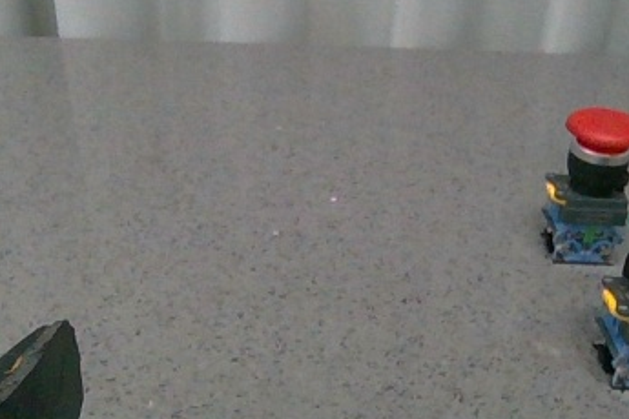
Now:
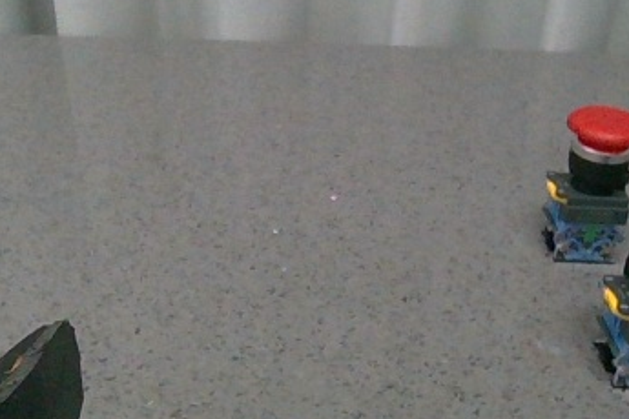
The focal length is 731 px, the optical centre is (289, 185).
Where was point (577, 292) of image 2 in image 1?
[576, 293]
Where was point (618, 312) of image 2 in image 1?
[617, 313]
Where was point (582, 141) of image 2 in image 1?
[581, 142]
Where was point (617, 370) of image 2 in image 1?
[616, 371]
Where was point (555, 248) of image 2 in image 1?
[554, 250]
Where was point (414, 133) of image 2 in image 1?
[414, 135]
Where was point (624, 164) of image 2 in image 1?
[623, 166]
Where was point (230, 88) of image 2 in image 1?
[230, 90]
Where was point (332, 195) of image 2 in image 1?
[332, 197]
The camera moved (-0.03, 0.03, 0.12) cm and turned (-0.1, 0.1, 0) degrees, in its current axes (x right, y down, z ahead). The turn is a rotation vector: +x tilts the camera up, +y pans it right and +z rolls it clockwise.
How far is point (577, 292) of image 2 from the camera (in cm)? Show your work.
Match in image 1: (576, 293)
Lens distortion: small
Without the rotation = (576, 293) rotated by (0.1, -0.1, 0) degrees = (574, 292)
Parallax in x = 574 - 577 = -3 px, too small to triangulate
Estimated depth: about 35.9 cm
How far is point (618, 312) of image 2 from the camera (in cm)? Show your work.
Match in image 1: (617, 313)
Lens distortion: small
Without the rotation = (617, 313) rotated by (0.1, -0.1, 0) degrees = (615, 312)
Parallax in x = 615 - 618 = -3 px, too small to triangulate
Estimated depth: about 29.0 cm
